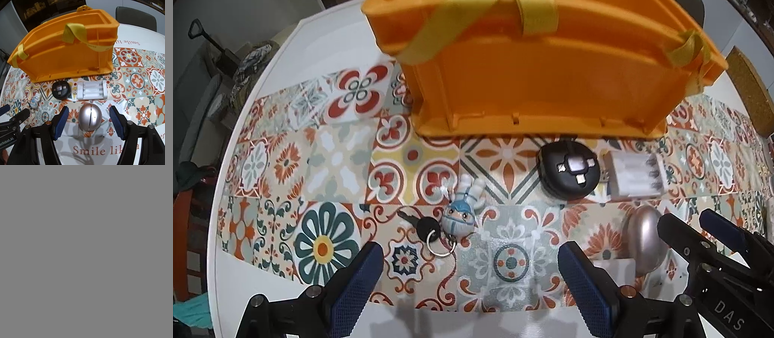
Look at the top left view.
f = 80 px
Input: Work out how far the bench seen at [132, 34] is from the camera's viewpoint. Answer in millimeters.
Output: 299mm
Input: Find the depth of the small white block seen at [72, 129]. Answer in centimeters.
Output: 14.9cm
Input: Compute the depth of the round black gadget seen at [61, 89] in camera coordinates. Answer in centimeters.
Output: 19.5cm
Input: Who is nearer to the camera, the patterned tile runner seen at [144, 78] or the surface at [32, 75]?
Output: The patterned tile runner seen at [144, 78]
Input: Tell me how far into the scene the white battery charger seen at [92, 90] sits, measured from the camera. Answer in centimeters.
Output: 19.9cm
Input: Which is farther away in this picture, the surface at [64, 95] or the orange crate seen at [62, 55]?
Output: The surface at [64, 95]
